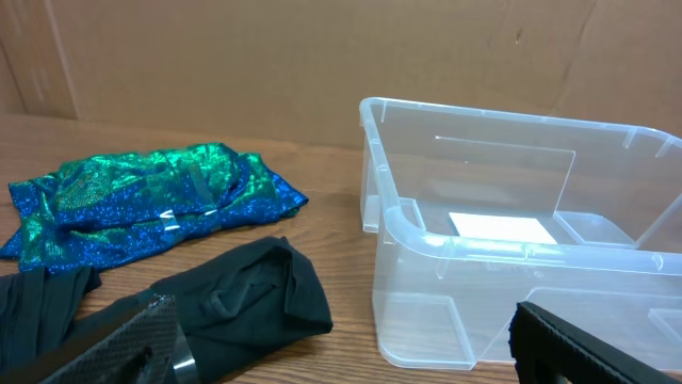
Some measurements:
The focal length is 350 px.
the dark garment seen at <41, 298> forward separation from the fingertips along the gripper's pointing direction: 0.123m
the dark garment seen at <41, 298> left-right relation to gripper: left
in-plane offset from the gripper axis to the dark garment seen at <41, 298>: left 0.224m and down 0.109m
